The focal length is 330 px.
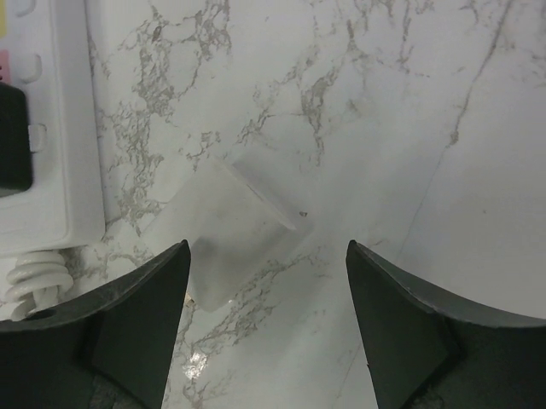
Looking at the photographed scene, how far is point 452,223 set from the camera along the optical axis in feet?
0.528

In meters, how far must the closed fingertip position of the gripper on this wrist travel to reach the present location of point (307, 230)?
0.035

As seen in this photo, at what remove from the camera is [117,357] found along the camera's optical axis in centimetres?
8.2

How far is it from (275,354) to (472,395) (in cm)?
12.7

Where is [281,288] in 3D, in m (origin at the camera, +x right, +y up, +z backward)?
(0.005, -0.044, -0.177)

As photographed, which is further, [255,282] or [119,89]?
[119,89]

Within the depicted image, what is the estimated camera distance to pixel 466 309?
0.247 ft

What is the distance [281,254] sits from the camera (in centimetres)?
17.9

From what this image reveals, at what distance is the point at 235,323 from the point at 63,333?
0.128 metres

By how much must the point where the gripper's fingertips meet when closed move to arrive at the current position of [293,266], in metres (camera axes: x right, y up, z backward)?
(0.014, -0.011, -0.027)

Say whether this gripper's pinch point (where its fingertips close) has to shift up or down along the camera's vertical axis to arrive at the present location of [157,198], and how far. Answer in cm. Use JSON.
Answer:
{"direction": "up", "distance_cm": 2.5}

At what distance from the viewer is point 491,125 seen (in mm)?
160

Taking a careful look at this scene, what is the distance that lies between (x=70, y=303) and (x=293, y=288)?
11.2 centimetres

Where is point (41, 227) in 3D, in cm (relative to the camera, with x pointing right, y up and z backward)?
(-12.5, -1.2, -17.9)

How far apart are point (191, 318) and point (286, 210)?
0.081m

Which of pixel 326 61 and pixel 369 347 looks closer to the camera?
pixel 369 347

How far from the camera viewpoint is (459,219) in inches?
6.31

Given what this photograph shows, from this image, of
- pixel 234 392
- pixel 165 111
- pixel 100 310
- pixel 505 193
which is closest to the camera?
pixel 100 310

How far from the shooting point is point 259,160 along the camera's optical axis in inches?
7.29

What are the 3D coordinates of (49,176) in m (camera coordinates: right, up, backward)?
(-0.121, 0.016, -0.180)

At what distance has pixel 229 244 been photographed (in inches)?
6.11

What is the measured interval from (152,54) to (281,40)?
0.270 feet

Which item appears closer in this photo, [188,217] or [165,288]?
[165,288]

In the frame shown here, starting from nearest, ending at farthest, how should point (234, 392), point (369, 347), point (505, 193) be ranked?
point (369, 347)
point (505, 193)
point (234, 392)

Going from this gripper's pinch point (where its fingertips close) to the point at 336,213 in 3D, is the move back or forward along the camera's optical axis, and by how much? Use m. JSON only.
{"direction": "forward", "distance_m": 0.025}

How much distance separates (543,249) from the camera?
151mm
